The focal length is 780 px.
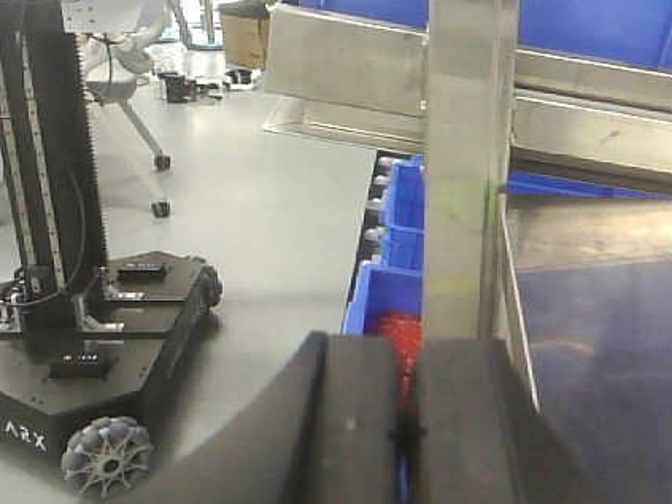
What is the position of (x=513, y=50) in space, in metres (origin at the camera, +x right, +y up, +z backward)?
(0.129, 0.147, -0.558)

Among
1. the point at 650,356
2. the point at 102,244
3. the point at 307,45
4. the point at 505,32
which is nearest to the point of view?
the point at 650,356

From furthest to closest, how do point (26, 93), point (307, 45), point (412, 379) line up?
1. point (26, 93)
2. point (307, 45)
3. point (412, 379)

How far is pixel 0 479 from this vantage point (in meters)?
1.41

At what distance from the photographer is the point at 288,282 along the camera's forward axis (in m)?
2.11

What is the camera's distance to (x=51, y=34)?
4.339 feet

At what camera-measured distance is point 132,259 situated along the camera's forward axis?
6.012 ft

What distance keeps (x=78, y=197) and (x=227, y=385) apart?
0.49 meters

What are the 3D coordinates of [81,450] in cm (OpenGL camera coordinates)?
(-40.0, -31.3, -130.4)

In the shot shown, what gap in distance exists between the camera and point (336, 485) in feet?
0.28

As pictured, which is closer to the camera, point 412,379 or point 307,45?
point 412,379

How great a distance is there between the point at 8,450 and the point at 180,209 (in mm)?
1252

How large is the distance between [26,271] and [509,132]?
118.9 centimetres

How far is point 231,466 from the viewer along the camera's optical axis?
8.2cm

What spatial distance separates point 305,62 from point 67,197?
1.00 metres

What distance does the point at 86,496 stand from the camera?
140.2cm

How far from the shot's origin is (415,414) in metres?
0.09

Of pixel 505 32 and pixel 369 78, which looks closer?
pixel 505 32

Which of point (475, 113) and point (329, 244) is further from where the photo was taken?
point (329, 244)

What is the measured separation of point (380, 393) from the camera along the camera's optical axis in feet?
0.33

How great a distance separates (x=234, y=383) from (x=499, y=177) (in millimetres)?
1185

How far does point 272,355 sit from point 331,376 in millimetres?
1700

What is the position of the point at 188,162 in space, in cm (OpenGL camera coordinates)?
(-57.0, 34.7, -307.5)
